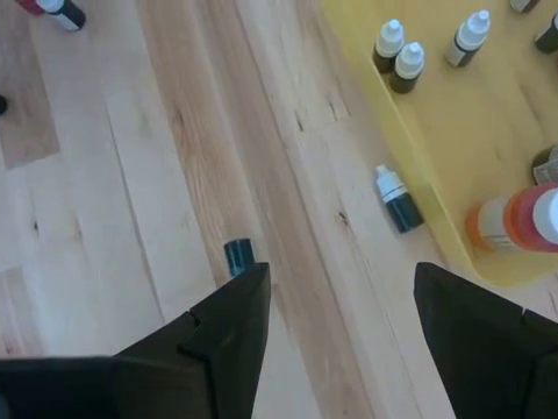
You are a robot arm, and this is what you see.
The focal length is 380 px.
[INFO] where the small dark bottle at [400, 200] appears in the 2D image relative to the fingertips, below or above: Above
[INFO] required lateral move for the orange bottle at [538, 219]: Right
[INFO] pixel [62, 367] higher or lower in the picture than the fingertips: Lower
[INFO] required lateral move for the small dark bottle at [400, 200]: Right
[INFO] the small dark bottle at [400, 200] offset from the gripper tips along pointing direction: 14.2 centimeters
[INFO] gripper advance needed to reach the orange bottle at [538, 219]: 6.8 centimeters
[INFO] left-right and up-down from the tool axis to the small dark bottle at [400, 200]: Right: 5.1 centimeters, down: 2.5 centimeters
